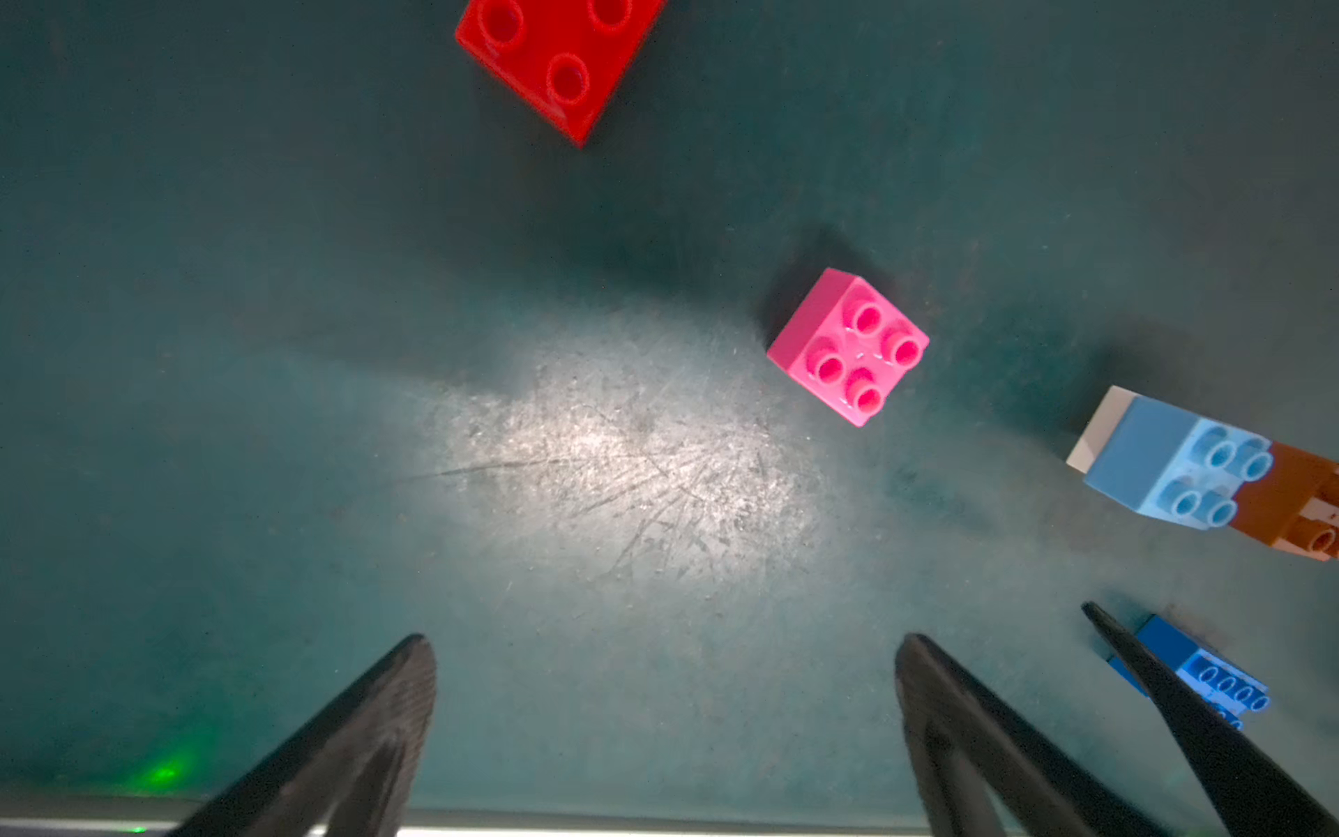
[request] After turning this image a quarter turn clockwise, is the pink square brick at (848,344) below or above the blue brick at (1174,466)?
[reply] above
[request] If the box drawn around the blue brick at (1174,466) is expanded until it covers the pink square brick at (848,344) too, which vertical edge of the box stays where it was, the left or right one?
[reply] right
